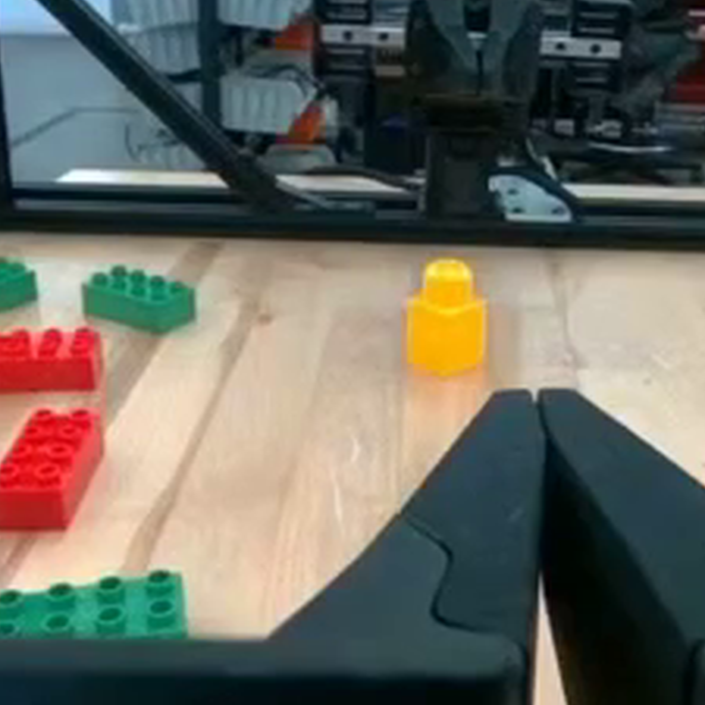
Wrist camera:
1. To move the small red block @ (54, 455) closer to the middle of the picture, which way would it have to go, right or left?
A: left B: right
B
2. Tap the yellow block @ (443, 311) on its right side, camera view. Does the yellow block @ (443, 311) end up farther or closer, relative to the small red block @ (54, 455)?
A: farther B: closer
B
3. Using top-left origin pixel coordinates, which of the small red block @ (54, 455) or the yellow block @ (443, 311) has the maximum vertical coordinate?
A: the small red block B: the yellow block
A
